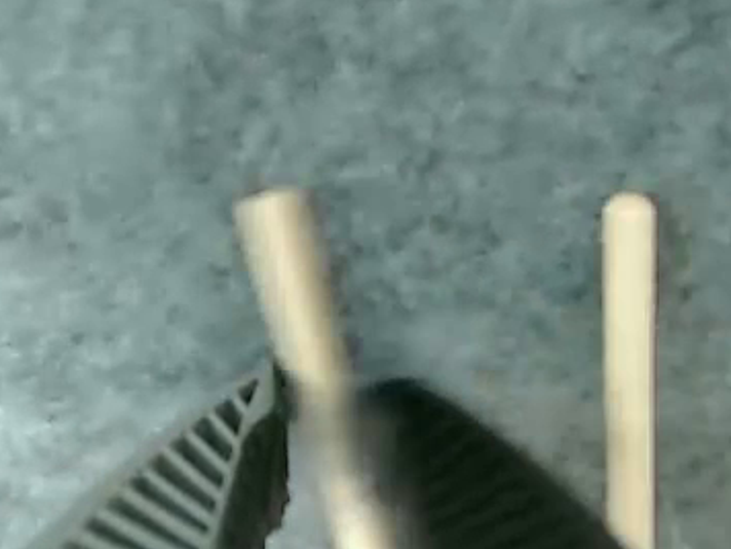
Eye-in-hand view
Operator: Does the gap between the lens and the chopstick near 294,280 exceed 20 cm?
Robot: no
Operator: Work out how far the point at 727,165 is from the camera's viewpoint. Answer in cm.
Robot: approx. 11.0 cm
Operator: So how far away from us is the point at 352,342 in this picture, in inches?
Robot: approx. 4.7 in
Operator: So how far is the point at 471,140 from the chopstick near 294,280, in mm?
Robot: approx. 27 mm
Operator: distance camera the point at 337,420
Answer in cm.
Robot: approx. 12.1 cm
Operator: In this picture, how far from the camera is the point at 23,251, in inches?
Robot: approx. 4.5 in
